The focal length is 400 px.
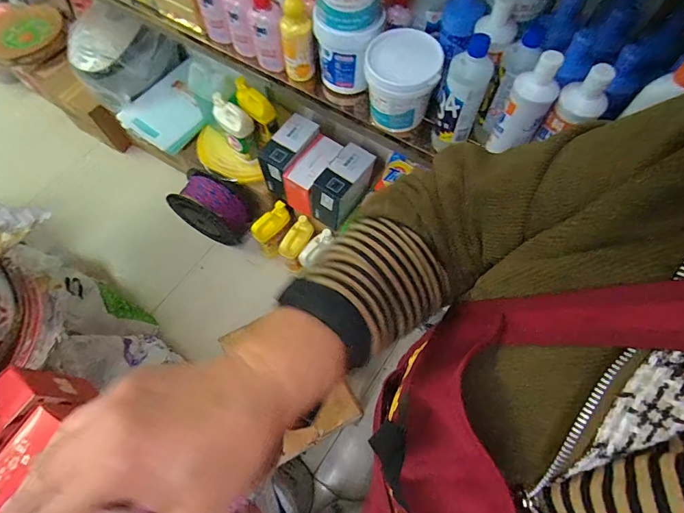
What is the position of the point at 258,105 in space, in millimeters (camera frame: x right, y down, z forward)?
(-247, -446, 1165)

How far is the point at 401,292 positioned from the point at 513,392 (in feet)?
0.31

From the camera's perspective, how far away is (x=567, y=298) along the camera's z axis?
21.4cm

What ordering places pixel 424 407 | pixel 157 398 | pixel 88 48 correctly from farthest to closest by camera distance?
pixel 88 48
pixel 424 407
pixel 157 398

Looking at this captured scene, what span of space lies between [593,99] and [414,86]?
248 millimetres

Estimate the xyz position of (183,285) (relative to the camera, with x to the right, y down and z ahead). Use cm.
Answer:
(-59.4, 10.8, 146.7)

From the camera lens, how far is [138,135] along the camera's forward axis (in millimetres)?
1385

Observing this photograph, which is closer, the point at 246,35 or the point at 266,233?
the point at 246,35

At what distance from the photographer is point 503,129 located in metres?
0.60

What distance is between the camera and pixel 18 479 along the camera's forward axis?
1.959ft

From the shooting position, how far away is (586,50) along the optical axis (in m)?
0.56

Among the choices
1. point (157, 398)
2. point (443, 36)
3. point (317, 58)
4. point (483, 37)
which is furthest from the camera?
point (317, 58)

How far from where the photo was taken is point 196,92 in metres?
1.24

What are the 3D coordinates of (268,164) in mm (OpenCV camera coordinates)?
(-217, -271, 1167)

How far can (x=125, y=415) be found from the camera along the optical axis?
7.54 inches

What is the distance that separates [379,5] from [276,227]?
0.79m

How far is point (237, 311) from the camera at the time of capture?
1508 millimetres

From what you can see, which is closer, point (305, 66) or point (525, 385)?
point (525, 385)

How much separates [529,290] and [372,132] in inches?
23.42

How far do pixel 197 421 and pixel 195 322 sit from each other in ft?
4.54

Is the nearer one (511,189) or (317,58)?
(511,189)

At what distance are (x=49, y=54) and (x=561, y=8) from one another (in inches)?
71.53

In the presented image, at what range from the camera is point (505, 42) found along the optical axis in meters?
0.60
